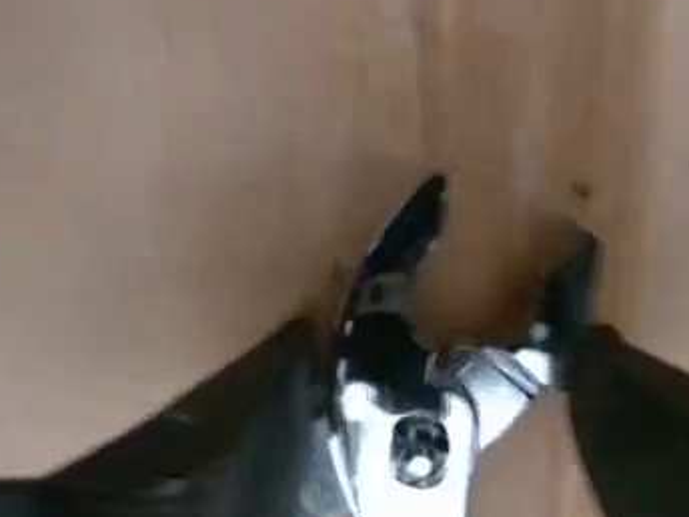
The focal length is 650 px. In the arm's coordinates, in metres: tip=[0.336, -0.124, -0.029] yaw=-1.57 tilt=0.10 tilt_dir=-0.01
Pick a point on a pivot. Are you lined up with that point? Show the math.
Pivot: pixel (425, 443)
Spot straight below the gripper: (449, 352)
Error right in the image ≈ -0.005 m
Error up in the image ≈ -0.010 m
Image right, in the arm's axes = (cos(yaw), sin(yaw)) = (cos(-1.57), sin(-1.57)) = (0.001, -1.000)
Image up, in the arm's axes = (-sin(yaw), cos(yaw)) = (1.000, 0.001)
Move = error right × image right + error up × image up = -0.005 × (0.001, -1.000) + (-0.010) × (1.000, 0.001) = (-0.010, 0.005) m
New position = tip + move = (0.336, -0.124) + (-0.010, 0.005) = (0.326, -0.119) m
Distance to move = √((-0.010)² + 0.005²) = 0.011 m
Lined up (within 0.02 m)? 0.011 < 0.02, so yes
